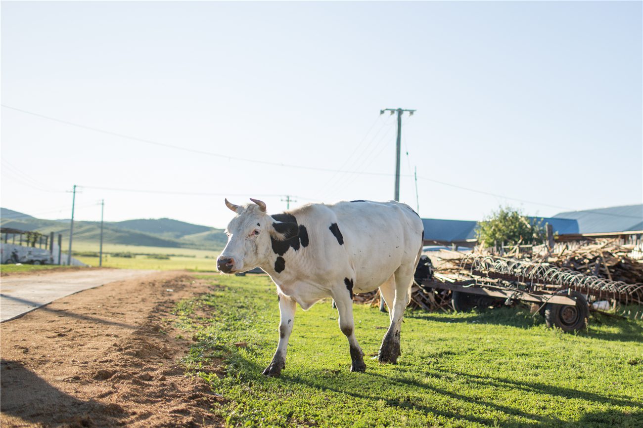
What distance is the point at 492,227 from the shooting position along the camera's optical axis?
26.8 meters

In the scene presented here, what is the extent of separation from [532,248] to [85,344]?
1505 cm

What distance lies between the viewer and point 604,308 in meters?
12.2

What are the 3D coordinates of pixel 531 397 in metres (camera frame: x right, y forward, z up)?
(2.52, 4.98, -2.20)

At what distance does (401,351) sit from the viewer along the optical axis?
7160 mm

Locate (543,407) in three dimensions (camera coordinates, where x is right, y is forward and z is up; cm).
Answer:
(250, 467, -218)

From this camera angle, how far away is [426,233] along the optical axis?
3916 cm

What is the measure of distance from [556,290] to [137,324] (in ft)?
31.1

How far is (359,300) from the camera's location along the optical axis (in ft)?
51.0

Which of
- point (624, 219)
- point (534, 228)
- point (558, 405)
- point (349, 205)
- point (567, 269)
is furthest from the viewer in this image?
point (624, 219)

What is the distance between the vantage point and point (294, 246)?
581 centimetres

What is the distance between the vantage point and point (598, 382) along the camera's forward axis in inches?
221

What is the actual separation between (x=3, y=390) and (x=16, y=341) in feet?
7.97

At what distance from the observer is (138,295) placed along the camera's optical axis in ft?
42.8

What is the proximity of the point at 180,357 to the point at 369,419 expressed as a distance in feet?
10.3

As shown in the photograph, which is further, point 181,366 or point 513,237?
point 513,237

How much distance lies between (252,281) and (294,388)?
73.1 ft

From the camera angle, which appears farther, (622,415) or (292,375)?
(292,375)

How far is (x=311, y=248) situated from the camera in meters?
5.90

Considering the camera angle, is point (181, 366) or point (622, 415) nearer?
point (622, 415)

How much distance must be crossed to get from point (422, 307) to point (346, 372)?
27.1 ft

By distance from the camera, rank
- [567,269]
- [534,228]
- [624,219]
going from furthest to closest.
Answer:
[624,219] → [534,228] → [567,269]

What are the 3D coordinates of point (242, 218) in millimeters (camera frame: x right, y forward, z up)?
(-1055, 5512, -56)
